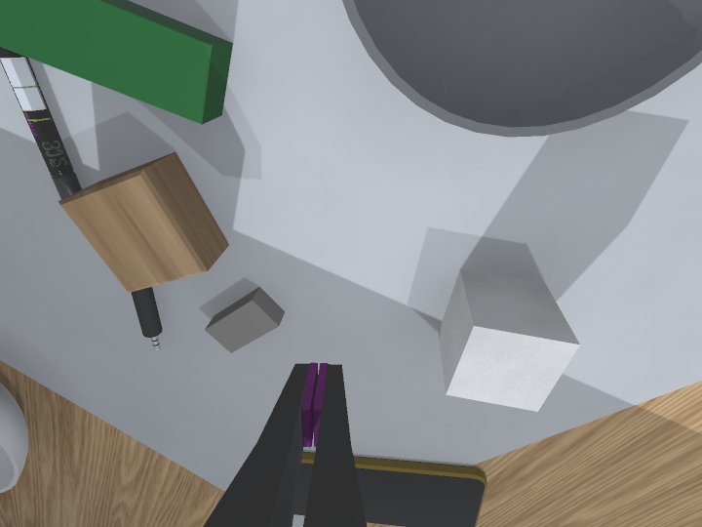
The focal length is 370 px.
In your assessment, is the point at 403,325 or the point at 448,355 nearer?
the point at 448,355

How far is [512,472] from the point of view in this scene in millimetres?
251

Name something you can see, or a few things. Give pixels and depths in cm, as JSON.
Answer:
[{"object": "plug", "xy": [148, 314], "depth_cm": 20.1}, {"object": "block", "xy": [503, 341], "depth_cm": 14.2}, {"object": "phone", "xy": [409, 492], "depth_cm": 26.3}, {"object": "pencil", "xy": [40, 121], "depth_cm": 15.2}]

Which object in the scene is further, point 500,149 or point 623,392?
point 623,392

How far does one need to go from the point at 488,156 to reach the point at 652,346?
0.431 ft

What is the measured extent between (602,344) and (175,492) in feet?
1.130

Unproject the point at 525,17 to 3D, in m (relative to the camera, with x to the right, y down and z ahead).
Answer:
(0.055, -0.078, 0.119)

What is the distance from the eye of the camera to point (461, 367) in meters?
0.152

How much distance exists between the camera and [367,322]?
7.78 inches

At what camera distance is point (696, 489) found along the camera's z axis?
23.8 cm

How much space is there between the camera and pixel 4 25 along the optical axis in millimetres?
125

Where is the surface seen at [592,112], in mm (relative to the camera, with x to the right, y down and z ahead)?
(73, -46, 113)

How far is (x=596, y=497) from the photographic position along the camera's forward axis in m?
0.255

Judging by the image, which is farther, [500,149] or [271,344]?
[271,344]

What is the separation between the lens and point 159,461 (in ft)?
0.977

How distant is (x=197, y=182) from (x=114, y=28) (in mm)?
61

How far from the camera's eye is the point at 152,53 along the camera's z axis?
0.407 feet

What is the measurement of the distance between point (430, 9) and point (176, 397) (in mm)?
258
